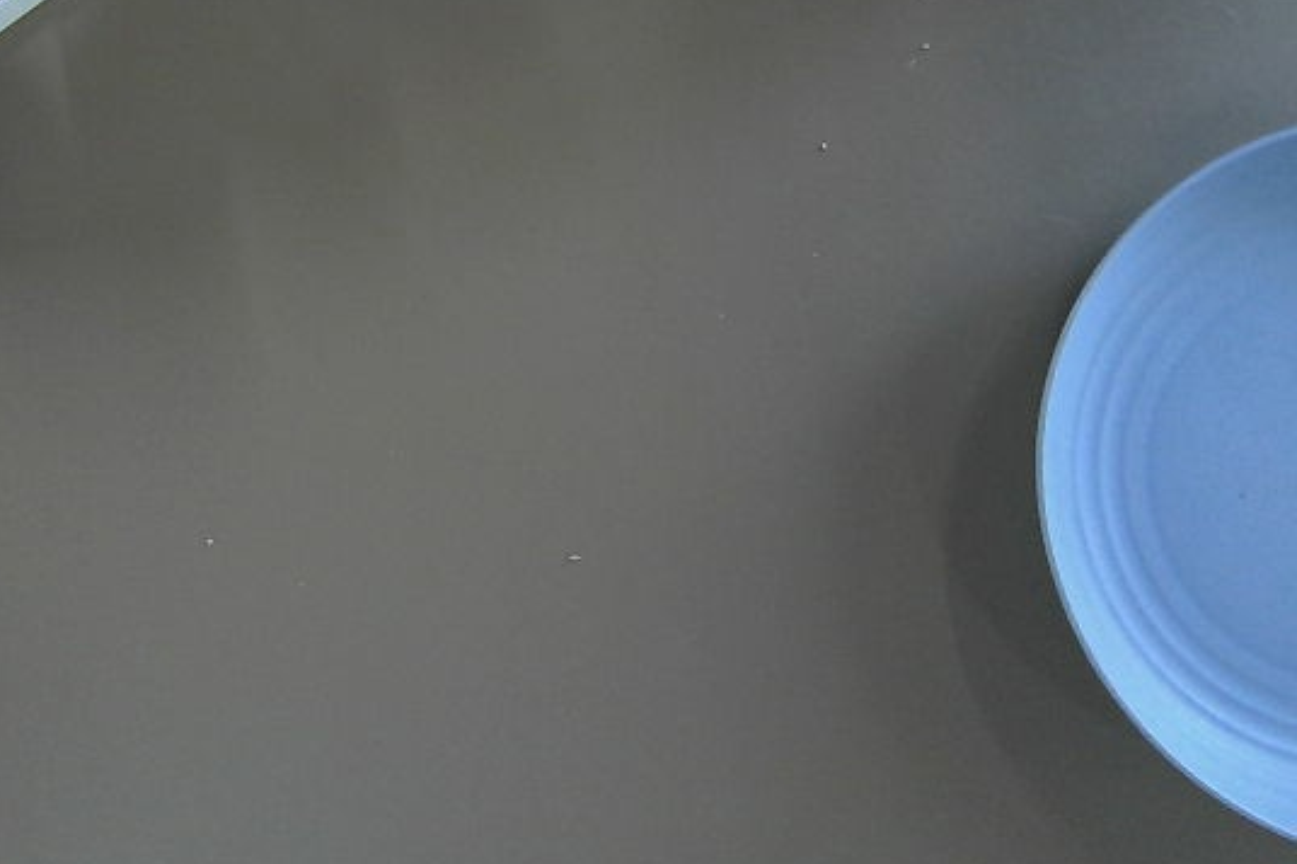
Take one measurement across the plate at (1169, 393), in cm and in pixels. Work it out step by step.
Actual size: about 17.0 cm
Edge pixels: (1167, 194), (1167, 756)
Size in pixels = 756 - 194 = 562 px
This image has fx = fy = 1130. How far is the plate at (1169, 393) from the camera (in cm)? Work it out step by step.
Distance from the camera = focal length * actual size / size in pixels = 1130 * 17.0 / 562 = 34.2 cm
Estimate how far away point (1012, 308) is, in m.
0.37
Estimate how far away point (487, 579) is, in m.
0.38
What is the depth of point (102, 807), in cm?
37.6
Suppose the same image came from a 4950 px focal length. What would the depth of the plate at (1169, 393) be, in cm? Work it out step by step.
Distance from the camera = focal length * actual size / size in pixels = 4950 * 17.0 / 562 = 149.7 cm
